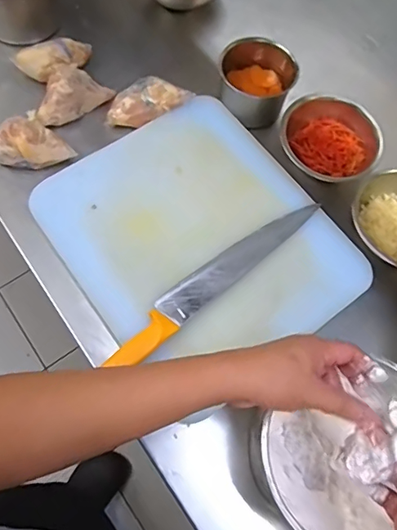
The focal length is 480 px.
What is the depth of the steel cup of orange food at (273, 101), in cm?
76.1
